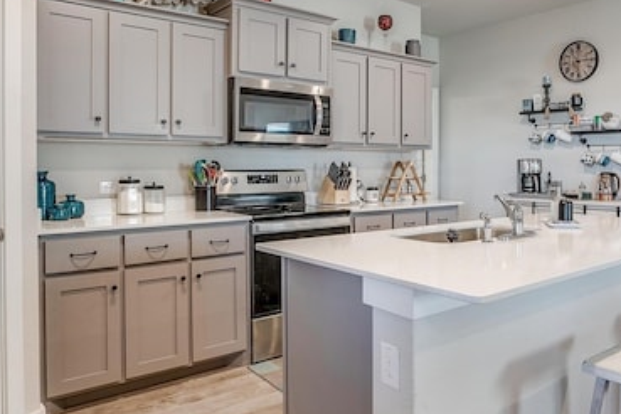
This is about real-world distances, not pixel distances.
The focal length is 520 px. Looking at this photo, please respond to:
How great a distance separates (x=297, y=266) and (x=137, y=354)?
4.57ft

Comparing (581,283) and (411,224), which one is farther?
(411,224)

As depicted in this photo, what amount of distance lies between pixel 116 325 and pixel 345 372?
1.56 meters

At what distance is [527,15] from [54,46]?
13.9 feet

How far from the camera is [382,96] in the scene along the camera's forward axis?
4.35 metres

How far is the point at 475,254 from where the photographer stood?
1.73 m

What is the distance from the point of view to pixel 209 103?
343cm

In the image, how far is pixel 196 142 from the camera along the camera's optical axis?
137 inches

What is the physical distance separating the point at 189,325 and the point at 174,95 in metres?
1.39

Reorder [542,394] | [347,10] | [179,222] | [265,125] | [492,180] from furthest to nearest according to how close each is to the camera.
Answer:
1. [492,180]
2. [347,10]
3. [265,125]
4. [179,222]
5. [542,394]

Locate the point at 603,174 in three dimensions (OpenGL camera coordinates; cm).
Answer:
(265, 29, -437)

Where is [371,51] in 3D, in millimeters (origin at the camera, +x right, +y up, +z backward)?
(518, 1311, -4233)

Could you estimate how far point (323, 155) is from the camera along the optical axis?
4.37 m

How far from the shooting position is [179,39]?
3293mm

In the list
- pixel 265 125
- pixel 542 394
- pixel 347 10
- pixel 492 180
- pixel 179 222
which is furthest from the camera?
pixel 492 180

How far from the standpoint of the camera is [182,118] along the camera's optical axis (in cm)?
335

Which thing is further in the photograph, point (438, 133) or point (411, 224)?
point (438, 133)

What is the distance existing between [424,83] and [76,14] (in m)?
2.89

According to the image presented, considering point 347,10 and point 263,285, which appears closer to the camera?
point 263,285

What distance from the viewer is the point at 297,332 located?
6.61 feet

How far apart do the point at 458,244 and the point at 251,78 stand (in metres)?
2.08

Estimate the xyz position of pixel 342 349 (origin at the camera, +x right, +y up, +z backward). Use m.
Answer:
(0.12, -0.47, -1.78)

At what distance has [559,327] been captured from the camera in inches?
73.4
